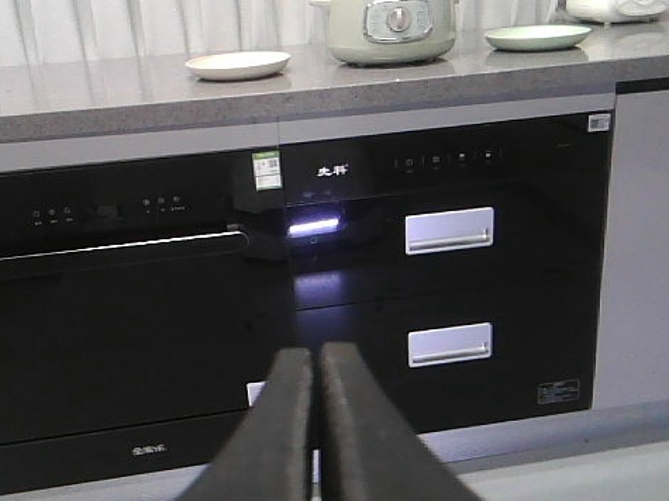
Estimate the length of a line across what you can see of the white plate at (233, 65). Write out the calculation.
Actual span ≈ 16.9 cm
Edges: (191, 69), (286, 62)
Apparent span = √((286 − 191)² + (69 − 62)²) = 95 px
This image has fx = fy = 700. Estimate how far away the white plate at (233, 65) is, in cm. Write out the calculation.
Depth = focal length × actual span ÷ apparent span = 700 × 16.9 ÷ 95 = 124.5 cm
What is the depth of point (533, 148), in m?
1.226
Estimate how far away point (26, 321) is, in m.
1.199
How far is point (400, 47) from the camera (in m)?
1.229
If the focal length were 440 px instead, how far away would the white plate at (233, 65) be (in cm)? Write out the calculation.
Depth = focal length × actual span ÷ apparent span = 440 × 16.9 ÷ 95 = 78.3 cm
